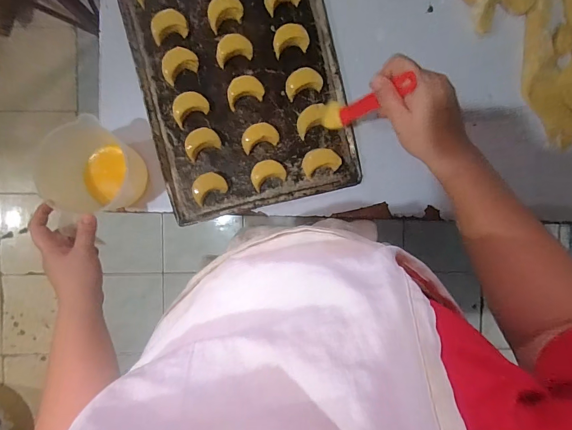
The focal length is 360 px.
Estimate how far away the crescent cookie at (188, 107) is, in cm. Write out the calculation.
Opposite edges: (174, 119), (207, 100)
Actual size ≈ 6.3 cm
Apparent size = √((207 - 174)² + (119 - 100)²) = 38 px
Distance = focal length × actual size / apparent size = 360 × 6.3 / 38 = 59.7 cm
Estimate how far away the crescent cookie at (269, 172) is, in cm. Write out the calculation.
Opposite edges: (251, 180), (283, 166)
Actual size ≈ 6.0 cm
Apparent size = √((283 - 251)² + (180 - 166)²) = 35 px
Distance = focal length × actual size / apparent size = 360 × 6.0 / 35 = 61.7 cm
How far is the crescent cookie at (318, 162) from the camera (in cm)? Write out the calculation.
Opposite edges: (301, 167), (340, 157)
Actual size ≈ 6.8 cm
Apparent size = √((340 - 301)² + (167 - 157)²) = 40 px
Distance = focal length × actual size / apparent size = 360 × 6.8 / 40 = 61.2 cm
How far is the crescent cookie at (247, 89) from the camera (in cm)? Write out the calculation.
Opposite edges: (227, 97), (262, 84)
Actual size ≈ 6.3 cm
Apparent size = √((262 - 227)² + (97 - 84)²) = 37 px
Distance = focal length × actual size / apparent size = 360 × 6.3 / 37 = 61.3 cm
